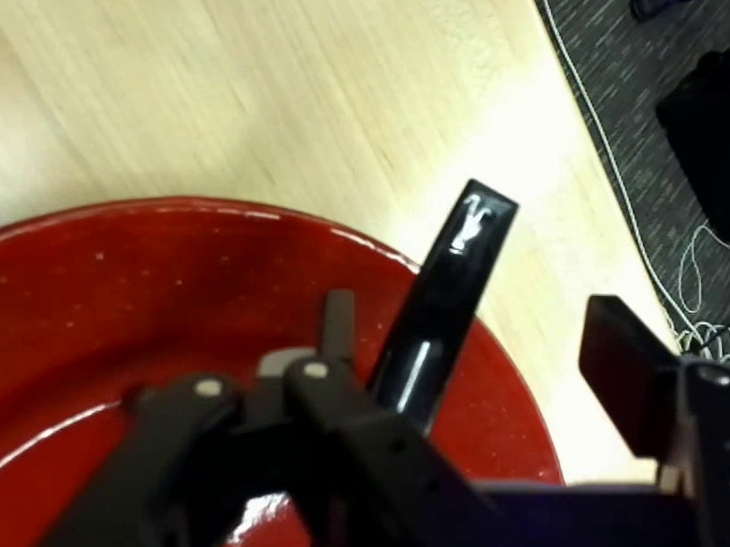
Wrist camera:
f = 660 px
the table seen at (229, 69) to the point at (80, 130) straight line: 4.6 cm
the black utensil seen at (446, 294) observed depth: 14.3 cm
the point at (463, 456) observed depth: 21.3 cm
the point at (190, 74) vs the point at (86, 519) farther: the point at (190, 74)
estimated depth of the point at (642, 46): 179.1 cm
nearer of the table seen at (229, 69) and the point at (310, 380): the point at (310, 380)
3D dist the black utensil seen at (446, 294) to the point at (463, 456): 9.0 cm
